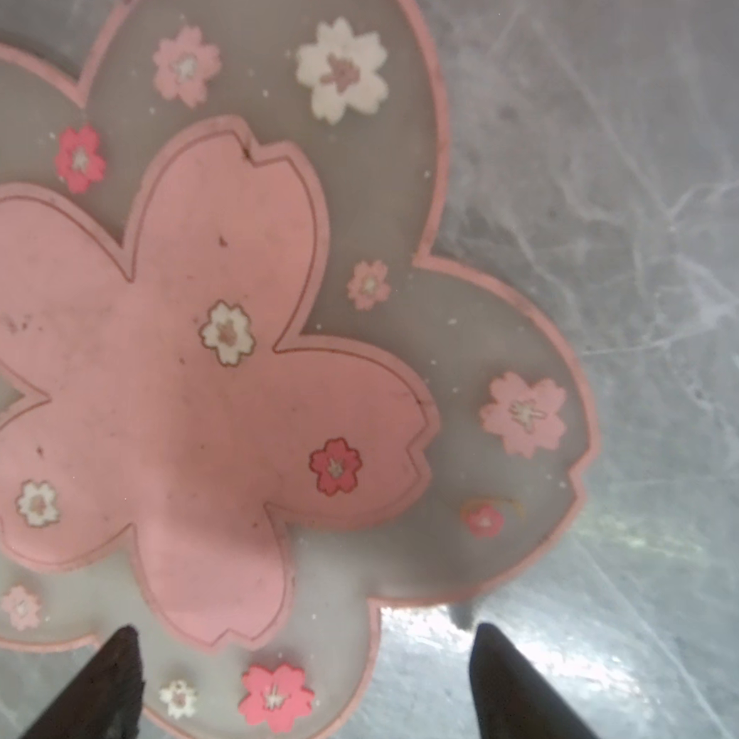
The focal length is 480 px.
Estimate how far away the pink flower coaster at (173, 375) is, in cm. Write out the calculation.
True size ≈ 14.2 cm
Edge pixels: (95, 44), (323, 737)
Apparent size = √((323 - 95)² + (737 - 44)²) = 730 px
Depth = focal length · true size / apparent size = 480 · 14.2 / 730 = 9.3 cm
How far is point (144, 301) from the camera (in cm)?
9.2
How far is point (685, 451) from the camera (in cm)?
8.7
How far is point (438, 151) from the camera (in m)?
0.081
